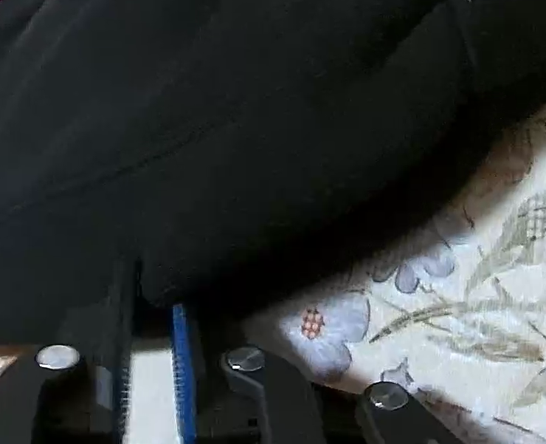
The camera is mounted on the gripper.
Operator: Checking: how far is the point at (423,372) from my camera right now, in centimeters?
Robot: That's 10.1 cm.
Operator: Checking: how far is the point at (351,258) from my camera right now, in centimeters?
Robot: That's 12.4 cm.
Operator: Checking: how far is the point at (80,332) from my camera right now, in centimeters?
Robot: That's 9.2 cm.
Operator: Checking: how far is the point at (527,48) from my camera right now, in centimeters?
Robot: That's 8.9 cm.
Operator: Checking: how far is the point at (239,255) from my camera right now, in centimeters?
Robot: That's 10.7 cm.
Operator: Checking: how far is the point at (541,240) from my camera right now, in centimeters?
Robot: That's 9.8 cm.
